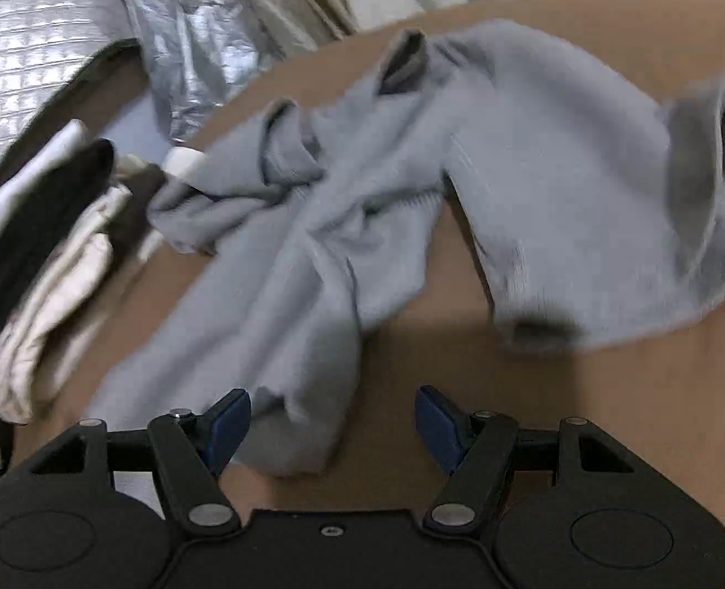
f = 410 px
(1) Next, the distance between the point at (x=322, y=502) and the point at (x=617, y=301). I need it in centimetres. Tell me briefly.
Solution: Around 12.7 cm.
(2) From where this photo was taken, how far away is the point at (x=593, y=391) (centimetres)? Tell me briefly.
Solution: The depth is 11.1 cm.
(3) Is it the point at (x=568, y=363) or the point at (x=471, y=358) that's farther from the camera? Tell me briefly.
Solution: I think the point at (x=471, y=358).
